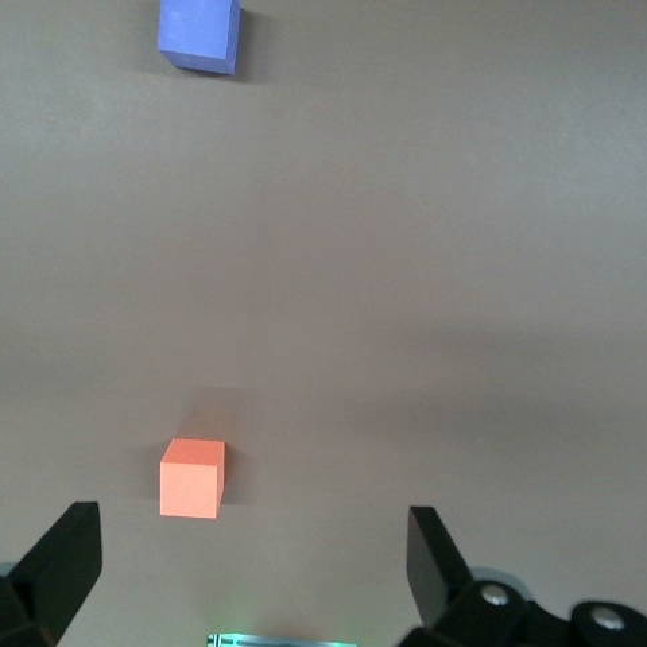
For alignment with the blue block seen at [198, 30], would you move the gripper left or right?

Left!

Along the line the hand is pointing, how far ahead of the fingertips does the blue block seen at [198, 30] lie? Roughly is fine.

31cm in the pointing direction.

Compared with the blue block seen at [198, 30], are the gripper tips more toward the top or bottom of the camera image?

The gripper tips are nearer the bottom of the camera image than the blue block seen at [198, 30].

